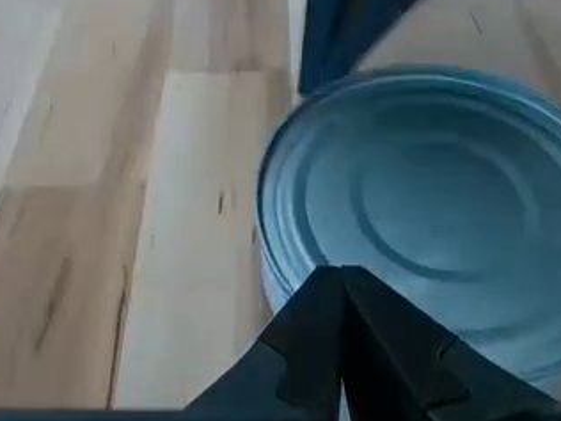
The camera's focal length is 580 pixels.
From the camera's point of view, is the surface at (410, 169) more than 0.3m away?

No

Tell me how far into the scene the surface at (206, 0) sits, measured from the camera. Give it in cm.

Approximately 22.7cm

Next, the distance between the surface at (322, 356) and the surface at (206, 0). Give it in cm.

Approximately 19.0cm

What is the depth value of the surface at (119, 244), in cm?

Approximately 16.1cm

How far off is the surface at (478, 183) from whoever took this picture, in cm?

Approximately 14.0cm

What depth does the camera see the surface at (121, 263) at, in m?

Approximately 0.158m

